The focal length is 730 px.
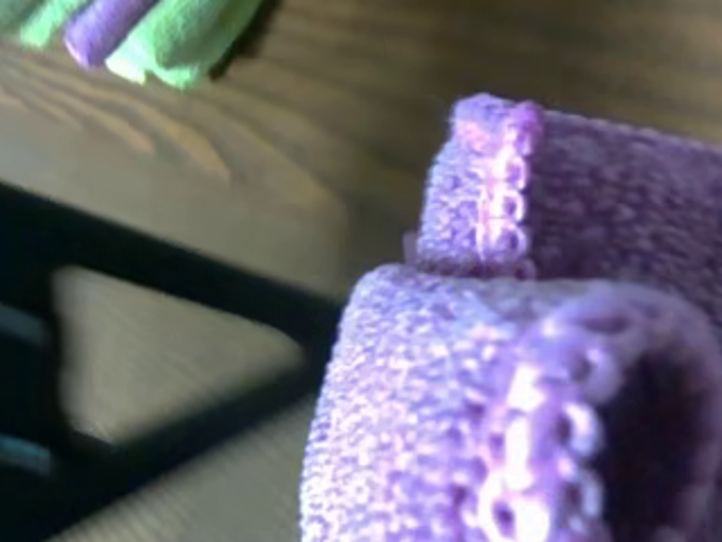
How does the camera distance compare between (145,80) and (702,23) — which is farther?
(145,80)

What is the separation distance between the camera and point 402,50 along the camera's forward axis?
9.07 inches

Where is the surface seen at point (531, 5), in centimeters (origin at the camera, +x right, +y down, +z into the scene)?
(4.7, -7.2, 19.8)

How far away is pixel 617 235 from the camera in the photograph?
7.7 cm

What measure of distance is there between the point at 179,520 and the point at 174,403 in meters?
0.043

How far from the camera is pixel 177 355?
287 mm

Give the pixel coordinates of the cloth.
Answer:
(499, 477)

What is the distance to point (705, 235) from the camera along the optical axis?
7.7cm

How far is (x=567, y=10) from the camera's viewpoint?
0.622ft

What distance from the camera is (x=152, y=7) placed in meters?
0.269

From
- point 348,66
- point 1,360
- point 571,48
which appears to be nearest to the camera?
point 1,360

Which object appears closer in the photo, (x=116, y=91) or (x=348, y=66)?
(x=348, y=66)

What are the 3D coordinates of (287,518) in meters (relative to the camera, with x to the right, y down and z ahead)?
(-0.022, 0.077, 0.227)

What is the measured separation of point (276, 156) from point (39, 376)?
0.152m

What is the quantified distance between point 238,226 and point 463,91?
10.4 cm

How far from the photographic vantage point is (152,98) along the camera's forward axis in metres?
0.337

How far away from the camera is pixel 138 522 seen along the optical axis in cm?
28.5

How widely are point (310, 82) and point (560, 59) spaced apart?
0.100 m
